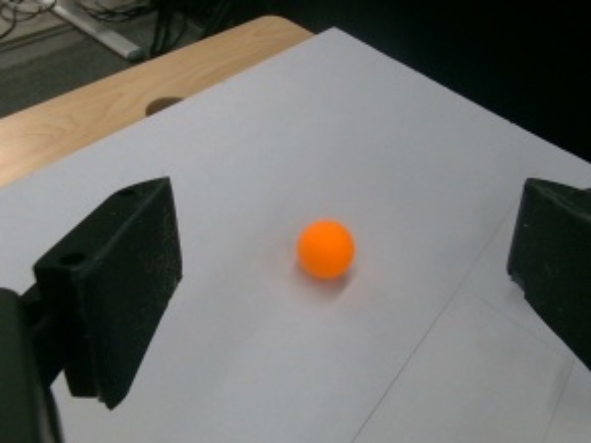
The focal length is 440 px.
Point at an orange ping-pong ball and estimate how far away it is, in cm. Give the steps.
Position in the image: (324, 245)
Endpoints: (296, 249), (353, 249)
Apparent size = 353 − 296 = 57 px
Actual size ≈ 3.8 cm
Depth = focal length × actual size / apparent size = 440 × 3.8 / 57 = 29.3 cm
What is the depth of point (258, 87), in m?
0.459
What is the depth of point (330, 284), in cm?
31.5
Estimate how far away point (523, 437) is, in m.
0.268
